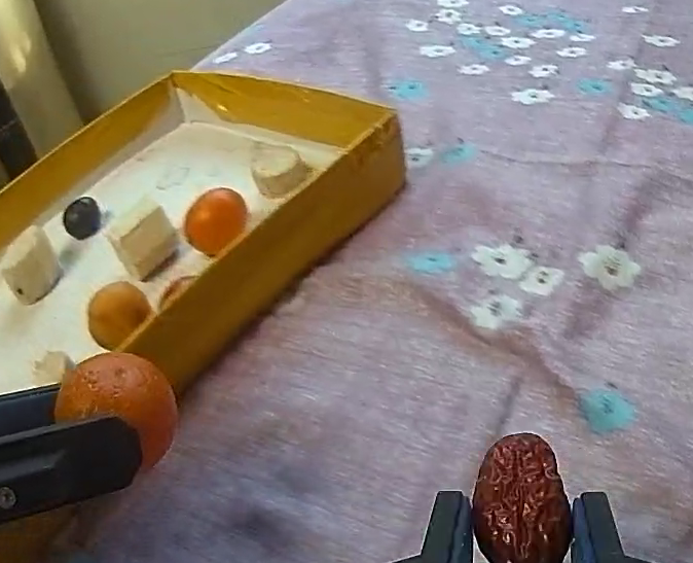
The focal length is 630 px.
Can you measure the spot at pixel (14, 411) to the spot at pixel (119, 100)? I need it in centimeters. 207.2
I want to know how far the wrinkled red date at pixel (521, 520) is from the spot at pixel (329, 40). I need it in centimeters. 49.8
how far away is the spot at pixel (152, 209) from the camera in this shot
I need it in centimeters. 32.6
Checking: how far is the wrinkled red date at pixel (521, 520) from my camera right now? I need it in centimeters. 10.5
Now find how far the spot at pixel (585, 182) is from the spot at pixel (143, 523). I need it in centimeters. 24.9
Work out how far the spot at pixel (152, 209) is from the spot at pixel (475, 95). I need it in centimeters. 21.2
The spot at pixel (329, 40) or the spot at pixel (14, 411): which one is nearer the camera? spot at pixel (14, 411)
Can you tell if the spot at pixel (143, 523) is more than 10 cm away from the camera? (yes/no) yes
